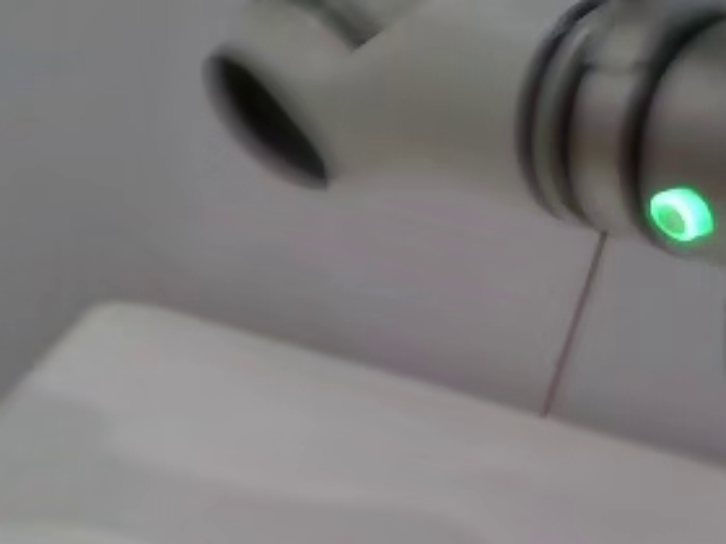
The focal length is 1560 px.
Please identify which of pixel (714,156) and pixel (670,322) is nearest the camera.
Pixel (714,156)
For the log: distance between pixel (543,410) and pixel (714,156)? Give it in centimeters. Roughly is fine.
41 cm
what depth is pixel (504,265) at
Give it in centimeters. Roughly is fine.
74 cm
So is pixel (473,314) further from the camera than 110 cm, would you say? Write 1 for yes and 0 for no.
0
